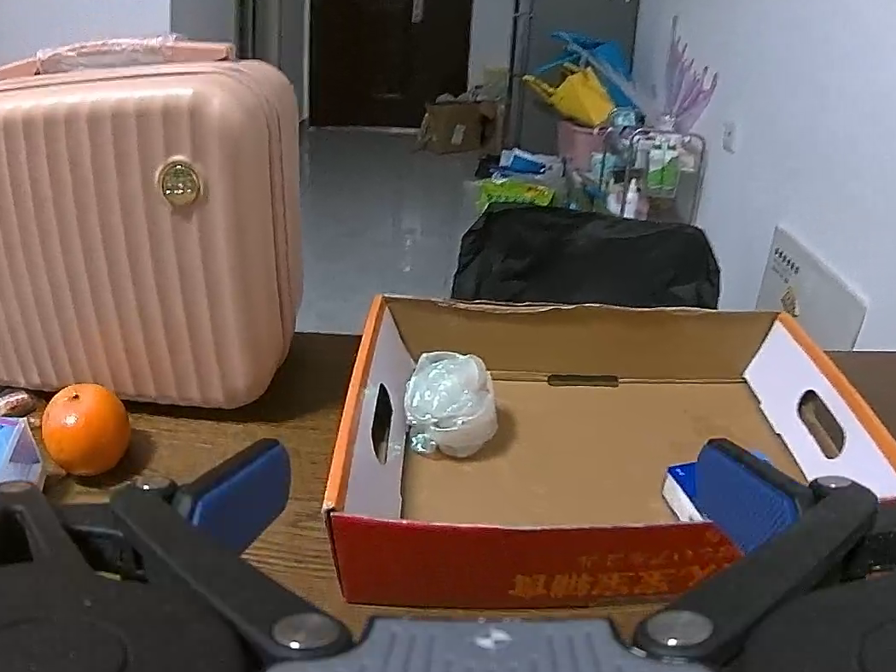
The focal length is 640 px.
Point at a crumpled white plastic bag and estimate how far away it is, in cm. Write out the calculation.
Position in the image: (450, 405)
Edges: (450, 352), (450, 458)
Span in pixels = 458 - 352 = 106 px
Physical span: about 6.9 cm
Distance from the camera = focal length * physical span / span in pixels = 640 * 6.9 / 106 = 41.7 cm
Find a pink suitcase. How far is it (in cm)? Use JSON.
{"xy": [107, 236], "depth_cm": 34.9}
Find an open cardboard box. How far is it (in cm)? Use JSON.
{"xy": [361, 398], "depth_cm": 35.4}
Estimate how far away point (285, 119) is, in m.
0.418
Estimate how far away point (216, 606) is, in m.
0.062
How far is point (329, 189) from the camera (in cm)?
331.4
